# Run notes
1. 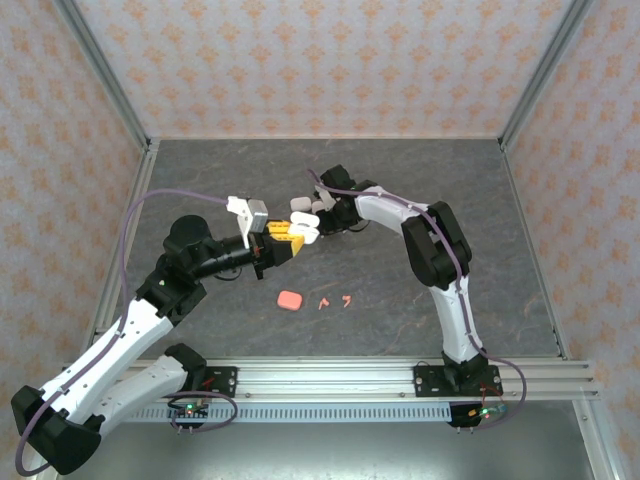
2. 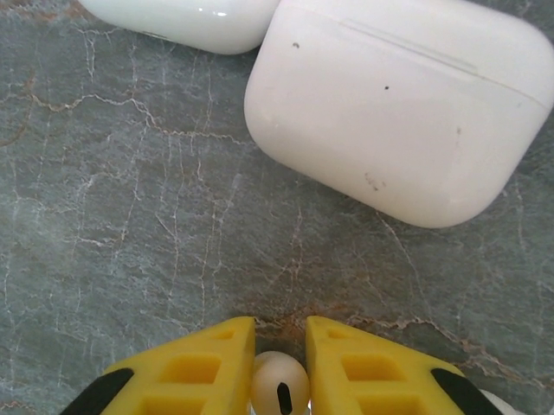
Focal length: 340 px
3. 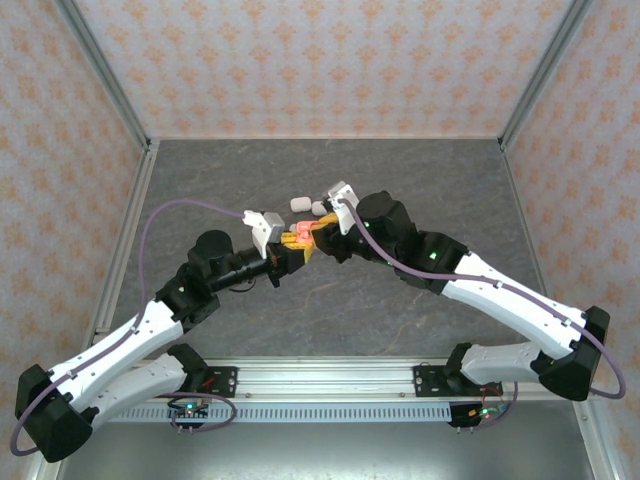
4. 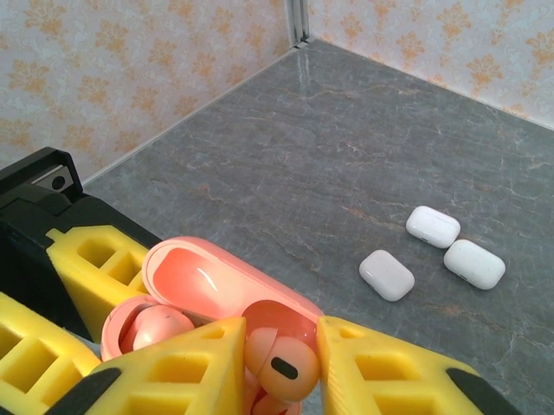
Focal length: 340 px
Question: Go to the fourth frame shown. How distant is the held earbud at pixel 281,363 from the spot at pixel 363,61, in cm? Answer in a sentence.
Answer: The distance separating the spot at pixel 363,61 and the held earbud at pixel 281,363 is roughly 70.8 centimeters.

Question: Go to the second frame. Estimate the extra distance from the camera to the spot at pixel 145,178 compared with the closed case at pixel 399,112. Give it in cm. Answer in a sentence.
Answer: The difference in camera distance, the spot at pixel 145,178 minus the closed case at pixel 399,112, is 3.7 centimeters.

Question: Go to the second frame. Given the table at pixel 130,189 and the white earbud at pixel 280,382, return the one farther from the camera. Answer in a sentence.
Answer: Of the table at pixel 130,189 and the white earbud at pixel 280,382, the camera is farther from the table.

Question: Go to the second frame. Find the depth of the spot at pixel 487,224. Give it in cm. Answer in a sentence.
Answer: Along the camera's viewing axis, the spot at pixel 487,224 is 8.1 centimeters out.

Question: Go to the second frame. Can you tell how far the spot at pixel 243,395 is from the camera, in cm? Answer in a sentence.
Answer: Looking through the camera, the spot at pixel 243,395 is about 7.0 centimeters away.

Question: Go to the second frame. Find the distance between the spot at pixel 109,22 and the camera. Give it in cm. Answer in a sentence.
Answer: Seen from the camera, the spot at pixel 109,22 lies at a depth of 9.0 centimeters.

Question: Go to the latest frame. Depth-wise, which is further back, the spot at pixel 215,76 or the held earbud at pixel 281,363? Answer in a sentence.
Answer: Comparing the held earbud at pixel 281,363 and the spot at pixel 215,76, the more distant object is the spot at pixel 215,76.

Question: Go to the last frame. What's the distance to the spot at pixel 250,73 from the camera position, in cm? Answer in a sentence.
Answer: The z-distance from the camera to the spot at pixel 250,73 is 80.5 centimeters.

